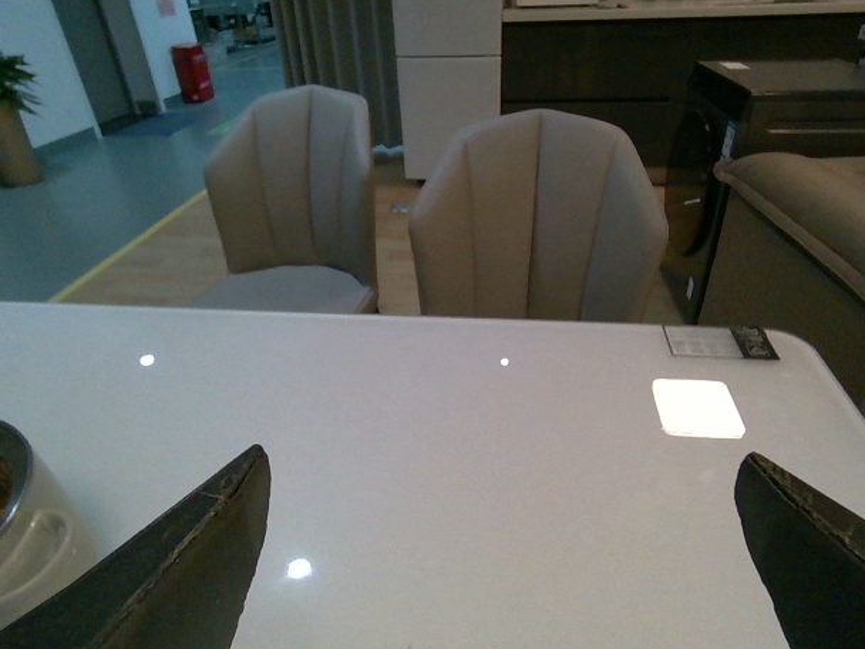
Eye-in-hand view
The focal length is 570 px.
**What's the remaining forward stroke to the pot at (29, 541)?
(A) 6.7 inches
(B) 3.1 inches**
A

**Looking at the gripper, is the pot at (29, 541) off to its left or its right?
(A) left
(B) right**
A

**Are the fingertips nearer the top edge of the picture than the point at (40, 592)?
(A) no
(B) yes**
B

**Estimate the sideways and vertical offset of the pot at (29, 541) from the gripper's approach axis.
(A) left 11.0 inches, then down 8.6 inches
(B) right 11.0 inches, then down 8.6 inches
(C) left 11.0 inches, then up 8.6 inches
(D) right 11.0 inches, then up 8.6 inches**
A

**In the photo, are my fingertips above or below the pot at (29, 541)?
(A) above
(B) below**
A

